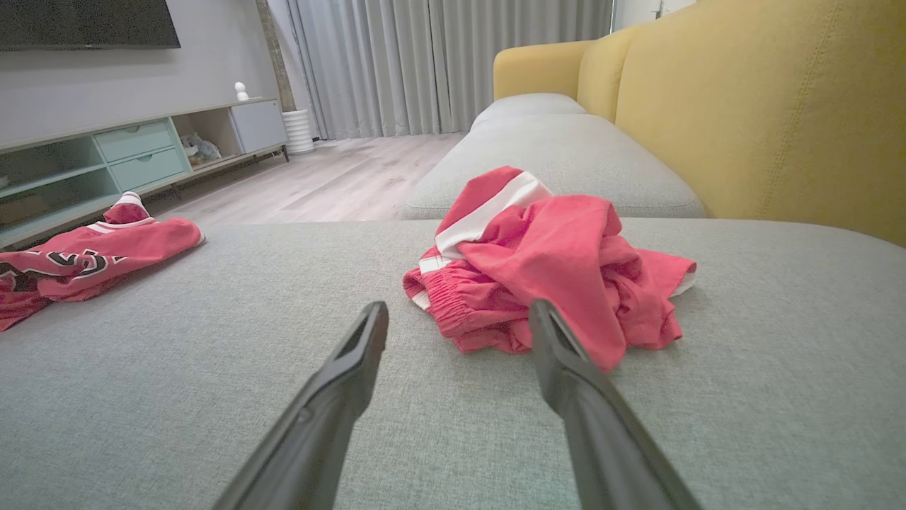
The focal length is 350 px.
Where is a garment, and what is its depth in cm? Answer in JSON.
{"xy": [529, 245], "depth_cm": 20.0}
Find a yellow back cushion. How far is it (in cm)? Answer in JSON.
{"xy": [762, 94], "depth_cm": 48.6}
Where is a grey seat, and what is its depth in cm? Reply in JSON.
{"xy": [156, 372], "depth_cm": 24.6}
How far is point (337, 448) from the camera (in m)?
0.072
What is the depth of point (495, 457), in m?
0.176
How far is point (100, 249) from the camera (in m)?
0.362
